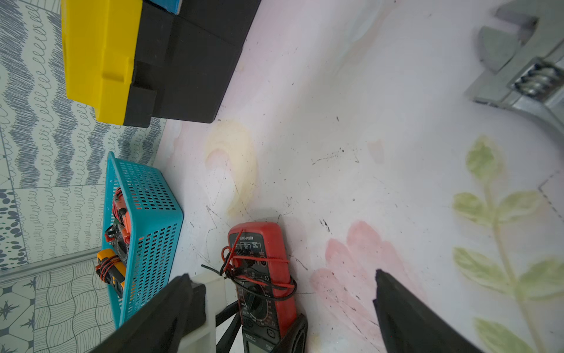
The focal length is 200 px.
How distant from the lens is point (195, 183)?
41.0 cm

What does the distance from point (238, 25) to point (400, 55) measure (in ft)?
0.689

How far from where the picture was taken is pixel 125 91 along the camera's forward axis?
0.750ft

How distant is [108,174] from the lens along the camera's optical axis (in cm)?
49.9

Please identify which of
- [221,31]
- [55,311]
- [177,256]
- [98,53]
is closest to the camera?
[98,53]

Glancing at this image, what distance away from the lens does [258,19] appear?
0.272 m

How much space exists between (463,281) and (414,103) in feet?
0.414

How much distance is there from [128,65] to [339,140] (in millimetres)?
237

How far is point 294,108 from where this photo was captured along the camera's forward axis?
23.6 centimetres

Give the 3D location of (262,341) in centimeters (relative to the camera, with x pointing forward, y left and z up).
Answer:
(23.4, 2.0, -18.7)

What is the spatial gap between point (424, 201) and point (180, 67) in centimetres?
29.9

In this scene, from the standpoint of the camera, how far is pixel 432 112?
0.491ft

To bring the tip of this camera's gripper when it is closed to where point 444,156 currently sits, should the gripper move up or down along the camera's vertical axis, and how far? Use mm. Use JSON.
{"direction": "up", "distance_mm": 62}

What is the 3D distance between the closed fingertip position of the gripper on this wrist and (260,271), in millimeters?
147

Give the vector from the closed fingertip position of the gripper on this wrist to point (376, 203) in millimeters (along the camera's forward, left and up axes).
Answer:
(83, -87, 25)

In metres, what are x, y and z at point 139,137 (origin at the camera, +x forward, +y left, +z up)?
(0.544, 0.384, 0.090)

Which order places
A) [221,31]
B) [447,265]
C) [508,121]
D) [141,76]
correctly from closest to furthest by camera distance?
[508,121] → [447,265] → [141,76] → [221,31]

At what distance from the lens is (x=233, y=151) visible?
318 millimetres

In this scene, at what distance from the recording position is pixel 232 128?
319mm

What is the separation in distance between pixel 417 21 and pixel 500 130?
0.095m

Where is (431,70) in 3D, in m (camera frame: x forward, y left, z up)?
(0.149, -0.115, 0.072)

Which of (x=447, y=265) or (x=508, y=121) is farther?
(x=447, y=265)

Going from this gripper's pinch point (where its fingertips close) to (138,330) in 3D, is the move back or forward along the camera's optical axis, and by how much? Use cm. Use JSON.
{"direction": "back", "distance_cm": 3.3}

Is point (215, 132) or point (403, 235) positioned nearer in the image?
point (403, 235)

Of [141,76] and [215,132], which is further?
[215,132]

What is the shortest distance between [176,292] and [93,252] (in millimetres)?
1016

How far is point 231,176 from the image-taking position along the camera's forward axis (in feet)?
1.064
